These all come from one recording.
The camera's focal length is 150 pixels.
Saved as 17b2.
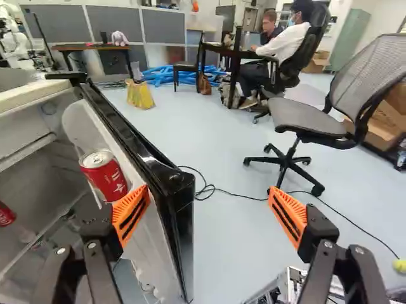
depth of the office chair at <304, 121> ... 0.90 metres
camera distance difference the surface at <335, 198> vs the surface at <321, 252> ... 1.07 metres
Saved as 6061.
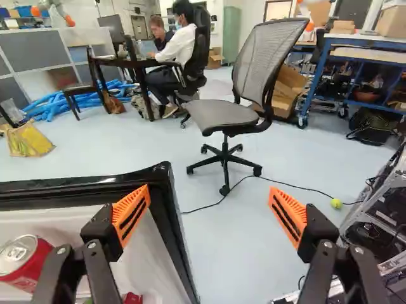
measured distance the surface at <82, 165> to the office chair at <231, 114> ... 1.49 metres
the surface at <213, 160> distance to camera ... 1.30 metres
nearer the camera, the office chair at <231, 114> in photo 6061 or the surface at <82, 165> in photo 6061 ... the office chair at <231, 114> in photo 6061
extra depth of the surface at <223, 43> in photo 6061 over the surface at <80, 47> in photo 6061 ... 2.75 metres
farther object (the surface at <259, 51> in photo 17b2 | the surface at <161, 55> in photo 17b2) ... the surface at <161, 55> in photo 17b2
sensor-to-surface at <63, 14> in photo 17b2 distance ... 2.05 metres
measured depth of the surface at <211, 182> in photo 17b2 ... 1.21 metres
